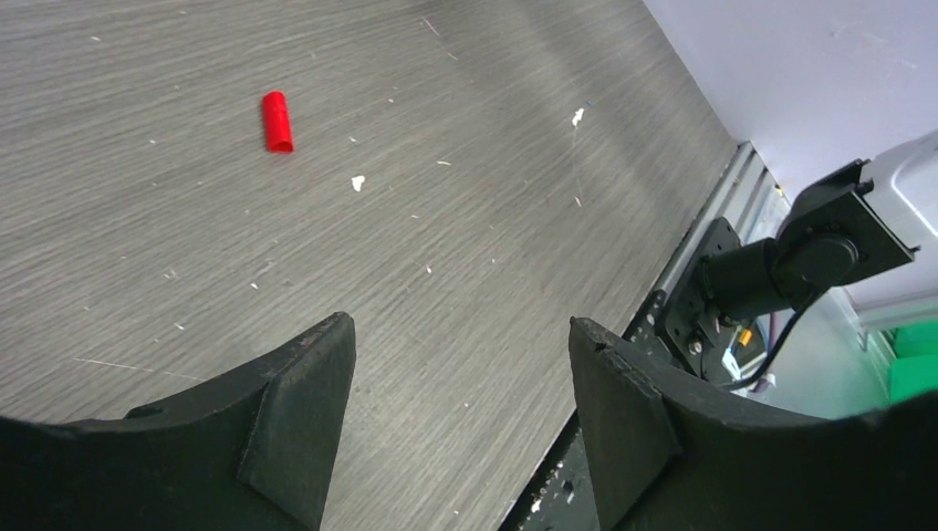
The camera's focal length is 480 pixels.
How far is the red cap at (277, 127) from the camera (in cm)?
25.2
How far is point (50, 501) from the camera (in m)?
0.04
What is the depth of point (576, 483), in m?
0.28
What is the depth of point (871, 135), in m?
0.56
